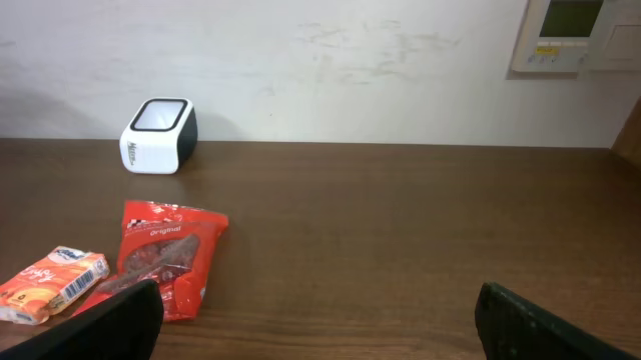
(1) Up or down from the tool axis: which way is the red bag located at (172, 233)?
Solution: down
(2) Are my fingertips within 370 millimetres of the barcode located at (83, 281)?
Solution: Yes.
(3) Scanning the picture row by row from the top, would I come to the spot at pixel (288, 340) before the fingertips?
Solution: No.
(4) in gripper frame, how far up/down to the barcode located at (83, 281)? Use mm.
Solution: down: 135
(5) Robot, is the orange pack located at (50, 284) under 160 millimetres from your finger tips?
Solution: No.
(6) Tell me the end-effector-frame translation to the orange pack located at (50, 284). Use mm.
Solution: left: 229, down: 126 and forward: 139
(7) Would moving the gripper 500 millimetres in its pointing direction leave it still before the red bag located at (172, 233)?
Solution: No.
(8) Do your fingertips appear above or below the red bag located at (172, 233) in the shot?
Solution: Below.
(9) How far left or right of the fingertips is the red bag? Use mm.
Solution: left: 149
